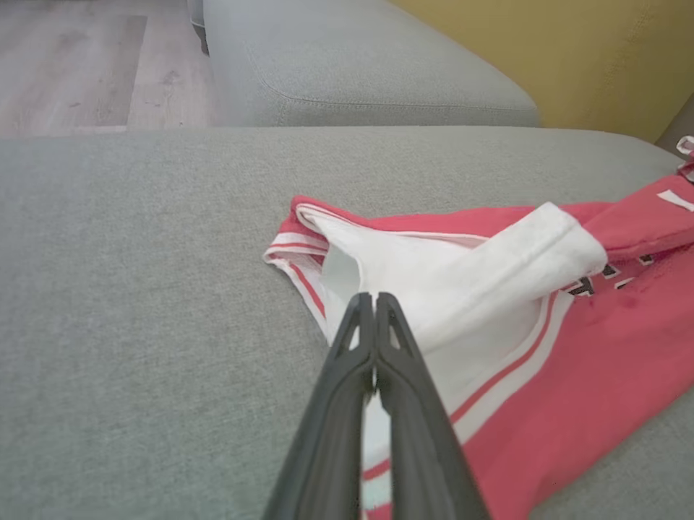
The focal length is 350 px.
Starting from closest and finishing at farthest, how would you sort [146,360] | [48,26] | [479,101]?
[146,360], [479,101], [48,26]

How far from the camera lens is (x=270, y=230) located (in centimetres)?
22.4

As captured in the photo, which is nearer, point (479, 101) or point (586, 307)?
point (586, 307)

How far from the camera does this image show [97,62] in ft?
4.34

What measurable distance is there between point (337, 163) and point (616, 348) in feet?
0.77

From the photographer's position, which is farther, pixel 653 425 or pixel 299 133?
pixel 299 133

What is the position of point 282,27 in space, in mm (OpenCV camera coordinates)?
(-118, -428, 665)

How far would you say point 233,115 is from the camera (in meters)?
0.66

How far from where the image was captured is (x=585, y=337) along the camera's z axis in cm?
18.5

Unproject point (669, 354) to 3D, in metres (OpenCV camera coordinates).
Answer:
(0.189, 0.056, 0.187)

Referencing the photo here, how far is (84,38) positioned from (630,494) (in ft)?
6.69

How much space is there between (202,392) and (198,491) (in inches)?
1.48

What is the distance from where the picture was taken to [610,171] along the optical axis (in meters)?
0.38

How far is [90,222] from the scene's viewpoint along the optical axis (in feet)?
0.70

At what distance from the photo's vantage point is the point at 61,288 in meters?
0.18

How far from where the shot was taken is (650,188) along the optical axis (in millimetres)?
301

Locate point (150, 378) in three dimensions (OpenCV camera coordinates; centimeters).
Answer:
(-8.4, 5.0, 15.2)

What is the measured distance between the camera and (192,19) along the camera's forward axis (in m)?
1.47

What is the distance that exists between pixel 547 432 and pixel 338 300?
0.366ft

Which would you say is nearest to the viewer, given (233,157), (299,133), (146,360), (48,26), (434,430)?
(434,430)

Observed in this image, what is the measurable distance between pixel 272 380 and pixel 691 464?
0.22 metres

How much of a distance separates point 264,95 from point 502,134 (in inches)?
13.36
